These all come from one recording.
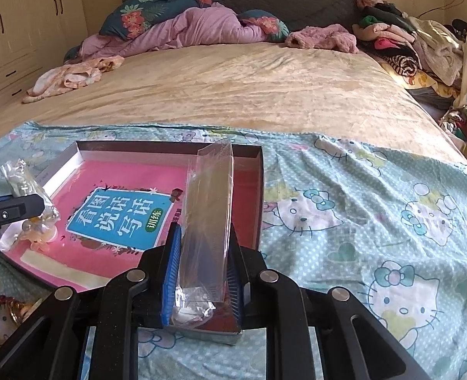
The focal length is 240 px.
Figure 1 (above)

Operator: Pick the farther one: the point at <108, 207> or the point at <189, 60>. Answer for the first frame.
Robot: point at <189, 60>
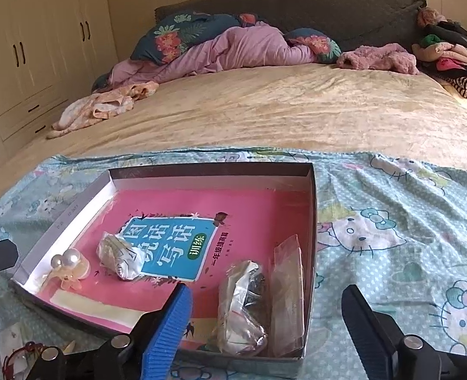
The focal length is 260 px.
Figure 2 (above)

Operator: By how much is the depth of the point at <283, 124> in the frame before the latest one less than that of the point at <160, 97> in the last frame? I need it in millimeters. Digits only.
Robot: 586
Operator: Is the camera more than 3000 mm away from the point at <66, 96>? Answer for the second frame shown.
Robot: nope
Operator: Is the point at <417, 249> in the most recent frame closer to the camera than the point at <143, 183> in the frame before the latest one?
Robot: yep
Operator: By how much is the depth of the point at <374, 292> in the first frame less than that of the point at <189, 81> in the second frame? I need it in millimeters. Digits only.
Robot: 1078
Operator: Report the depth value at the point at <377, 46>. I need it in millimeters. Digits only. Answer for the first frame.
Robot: 1086
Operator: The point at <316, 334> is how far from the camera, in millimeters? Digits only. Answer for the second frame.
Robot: 163
